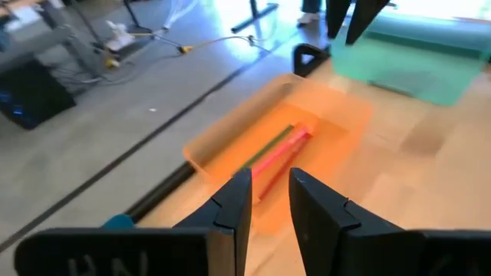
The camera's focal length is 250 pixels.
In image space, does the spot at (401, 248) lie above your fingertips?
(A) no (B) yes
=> A
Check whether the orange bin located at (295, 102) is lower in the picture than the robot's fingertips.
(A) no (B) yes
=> A
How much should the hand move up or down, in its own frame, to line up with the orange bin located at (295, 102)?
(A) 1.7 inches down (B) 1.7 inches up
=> A
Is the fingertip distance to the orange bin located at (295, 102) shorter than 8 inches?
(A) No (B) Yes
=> A
